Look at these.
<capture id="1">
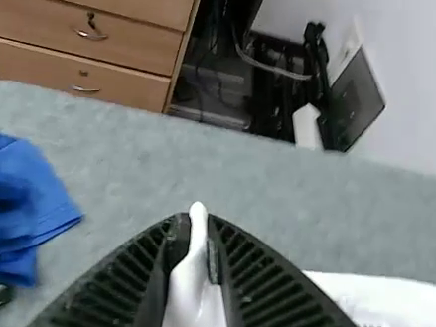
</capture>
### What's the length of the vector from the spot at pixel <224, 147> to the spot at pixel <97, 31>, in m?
About 0.794 meters

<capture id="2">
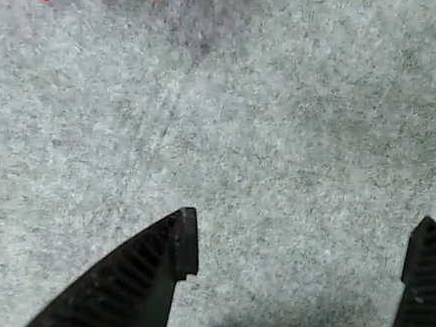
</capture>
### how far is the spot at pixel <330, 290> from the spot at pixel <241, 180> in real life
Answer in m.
About 0.074 meters

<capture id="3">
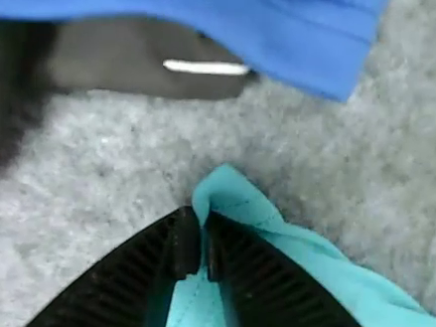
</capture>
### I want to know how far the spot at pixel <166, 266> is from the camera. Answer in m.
About 0.109 meters

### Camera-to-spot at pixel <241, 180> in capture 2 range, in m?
About 0.214 meters

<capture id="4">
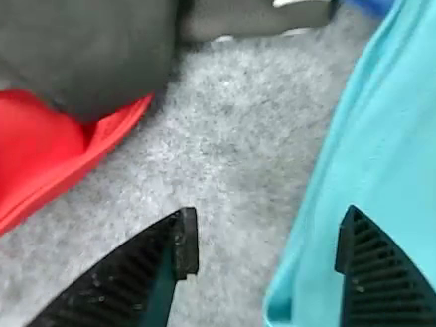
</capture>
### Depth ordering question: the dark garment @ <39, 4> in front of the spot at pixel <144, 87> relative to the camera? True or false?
True

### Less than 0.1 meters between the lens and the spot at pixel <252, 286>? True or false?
False

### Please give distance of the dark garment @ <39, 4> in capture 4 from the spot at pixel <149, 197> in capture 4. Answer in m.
About 0.078 meters

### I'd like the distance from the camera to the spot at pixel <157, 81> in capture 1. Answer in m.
About 1.337 meters

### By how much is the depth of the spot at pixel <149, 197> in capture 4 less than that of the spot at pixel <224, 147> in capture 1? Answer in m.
0.404 meters

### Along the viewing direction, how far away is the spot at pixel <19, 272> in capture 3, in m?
About 0.143 meters

